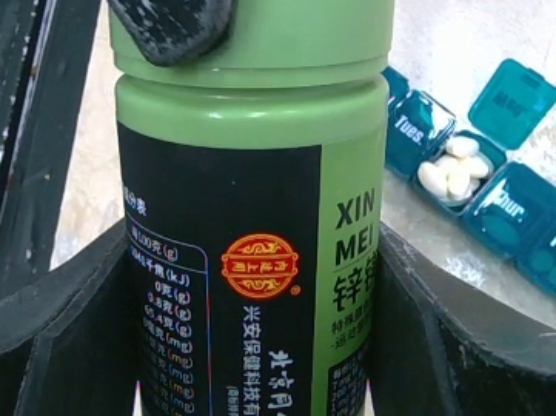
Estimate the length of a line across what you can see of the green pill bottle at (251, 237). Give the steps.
Real span: about 4.4 cm
Endpoints: (130, 237), (378, 237)
Span in pixels = 378 - 130 = 248 px
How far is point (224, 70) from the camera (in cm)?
8.7
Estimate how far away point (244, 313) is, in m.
0.10
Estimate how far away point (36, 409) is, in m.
0.07
